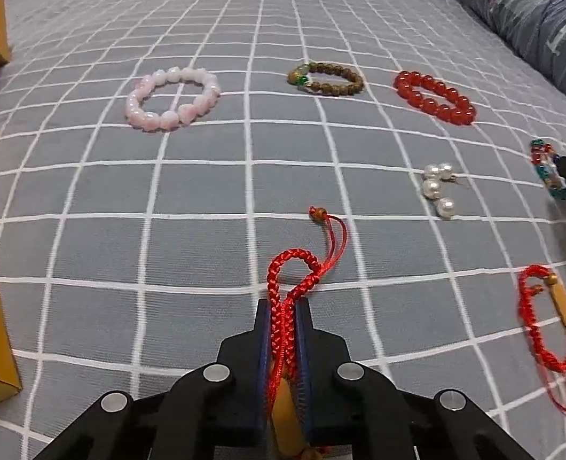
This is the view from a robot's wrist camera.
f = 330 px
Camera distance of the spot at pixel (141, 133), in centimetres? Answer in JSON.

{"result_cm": 18.3}

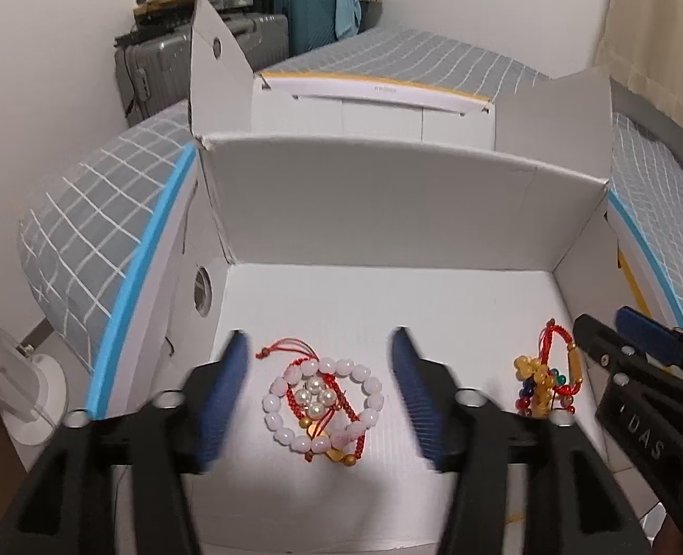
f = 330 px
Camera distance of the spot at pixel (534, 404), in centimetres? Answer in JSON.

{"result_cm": 20.1}

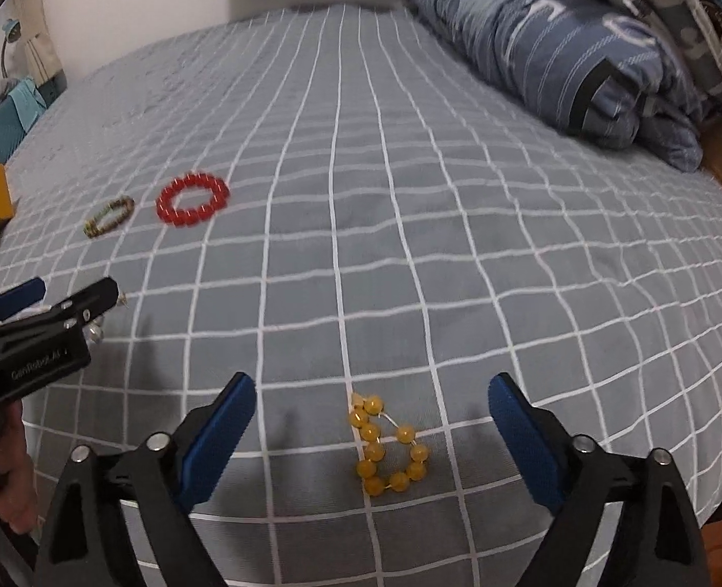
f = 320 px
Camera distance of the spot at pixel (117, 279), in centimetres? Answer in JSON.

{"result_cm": 19.9}

